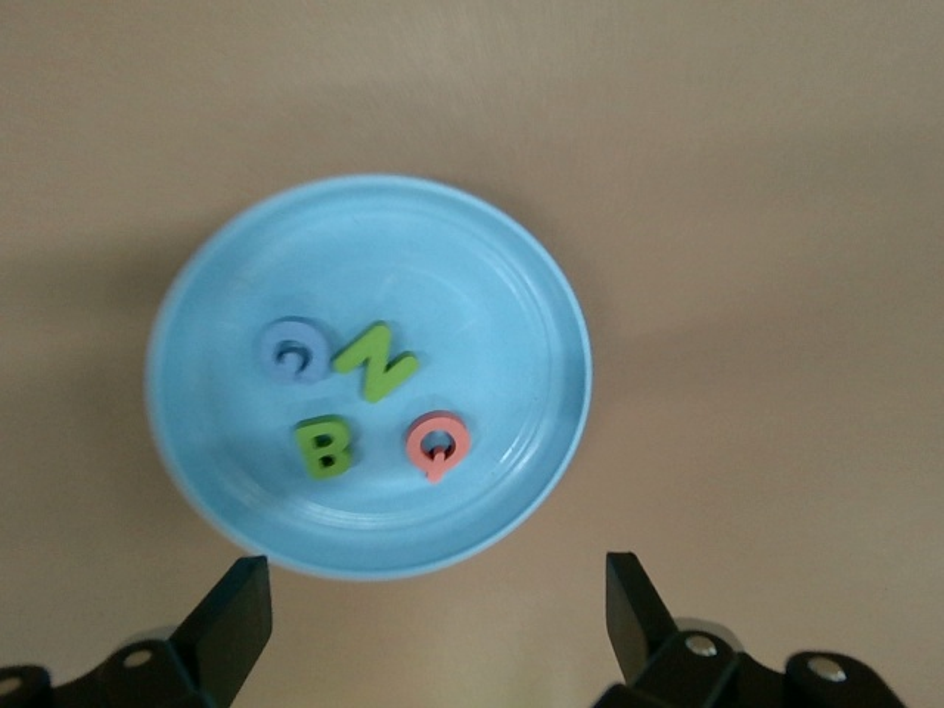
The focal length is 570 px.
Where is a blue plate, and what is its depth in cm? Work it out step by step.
Location: (335, 257)
Edges: (146, 377), (590, 377)
Apparent size = 590 − 146 = 444 px
True size ≈ 19.5 cm
Distance = focal length × true size / apparent size = 570 × 19.5 / 444 = 25.0 cm
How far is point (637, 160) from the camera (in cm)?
26.8
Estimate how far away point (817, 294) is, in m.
0.311
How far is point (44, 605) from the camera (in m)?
0.287
